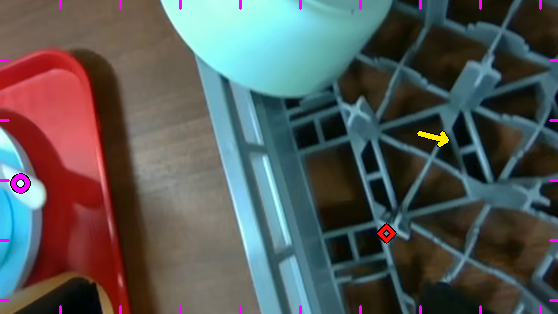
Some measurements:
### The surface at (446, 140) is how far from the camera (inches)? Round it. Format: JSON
{"value_in": 10}

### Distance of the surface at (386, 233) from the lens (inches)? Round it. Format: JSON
{"value_in": 10}

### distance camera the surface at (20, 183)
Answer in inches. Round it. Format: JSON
{"value_in": 12}

